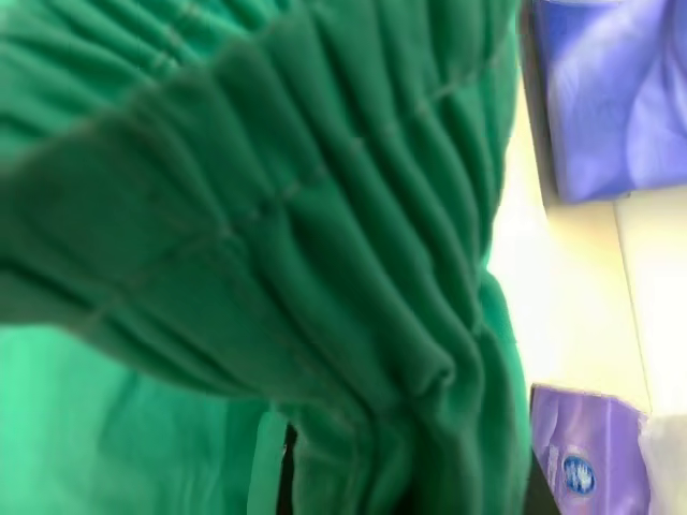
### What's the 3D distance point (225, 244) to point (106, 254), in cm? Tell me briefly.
The segment joining point (225, 244) and point (106, 254) has a length of 1.7 cm.

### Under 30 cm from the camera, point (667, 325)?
Nope

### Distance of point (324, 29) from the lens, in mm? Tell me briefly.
Measured from the camera, point (324, 29) is 69 mm away.

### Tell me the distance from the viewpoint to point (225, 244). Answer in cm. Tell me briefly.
The depth of point (225, 244) is 6.5 cm.

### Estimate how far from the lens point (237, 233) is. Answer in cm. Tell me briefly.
The camera is separated from point (237, 233) by 6.6 cm.

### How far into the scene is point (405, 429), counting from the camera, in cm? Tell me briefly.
In camera coordinates, point (405, 429) has a depth of 6.7 cm.

